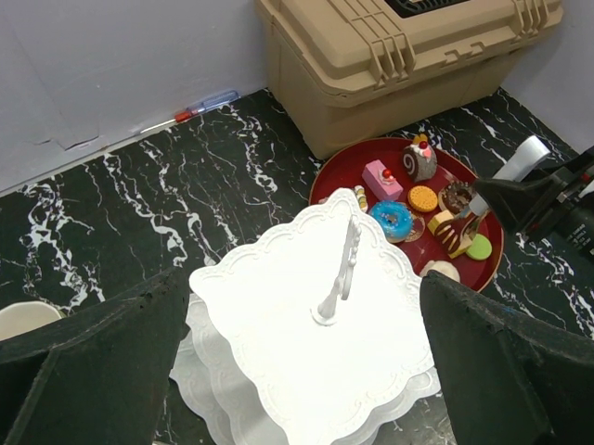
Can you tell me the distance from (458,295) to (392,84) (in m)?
0.476

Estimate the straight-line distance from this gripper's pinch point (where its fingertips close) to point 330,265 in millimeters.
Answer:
159

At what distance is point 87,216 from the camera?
23.29 inches

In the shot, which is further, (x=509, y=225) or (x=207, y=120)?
(x=207, y=120)

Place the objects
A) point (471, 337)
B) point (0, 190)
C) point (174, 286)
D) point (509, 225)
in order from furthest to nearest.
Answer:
point (0, 190) → point (509, 225) → point (174, 286) → point (471, 337)

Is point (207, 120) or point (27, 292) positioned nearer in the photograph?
point (27, 292)

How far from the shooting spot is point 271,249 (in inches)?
12.06

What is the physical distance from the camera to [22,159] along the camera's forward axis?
60.6 centimetres

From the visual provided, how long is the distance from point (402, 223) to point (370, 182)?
0.294 feet

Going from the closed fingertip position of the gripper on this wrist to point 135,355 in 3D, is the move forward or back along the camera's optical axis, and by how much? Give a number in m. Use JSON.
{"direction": "back", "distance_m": 0.044}

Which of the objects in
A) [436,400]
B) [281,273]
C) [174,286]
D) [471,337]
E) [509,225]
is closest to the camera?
[471,337]

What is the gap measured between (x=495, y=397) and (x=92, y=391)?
0.287ft

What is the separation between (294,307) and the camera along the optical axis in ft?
0.947

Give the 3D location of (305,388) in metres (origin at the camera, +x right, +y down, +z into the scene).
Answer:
(0.006, 0.108, 0.257)

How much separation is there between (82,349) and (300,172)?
592 mm

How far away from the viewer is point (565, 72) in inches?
28.04

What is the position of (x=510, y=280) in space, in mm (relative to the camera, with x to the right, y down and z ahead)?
(324, 88, 595)

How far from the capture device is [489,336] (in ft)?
0.295

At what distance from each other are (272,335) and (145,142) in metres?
0.500

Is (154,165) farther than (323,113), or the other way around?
(154,165)

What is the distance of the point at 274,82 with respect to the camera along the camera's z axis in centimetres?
69.9

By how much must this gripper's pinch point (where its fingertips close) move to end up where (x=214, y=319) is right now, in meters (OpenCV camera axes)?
(-0.058, 0.047, 0.125)

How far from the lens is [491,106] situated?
77.7cm

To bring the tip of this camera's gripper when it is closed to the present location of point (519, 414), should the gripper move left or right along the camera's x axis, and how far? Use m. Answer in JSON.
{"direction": "right", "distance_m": 0.042}

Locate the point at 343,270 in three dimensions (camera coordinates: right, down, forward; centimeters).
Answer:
(2.6, 2.7, 22.3)

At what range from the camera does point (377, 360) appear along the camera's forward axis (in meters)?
0.269

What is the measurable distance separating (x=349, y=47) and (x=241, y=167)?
0.258m
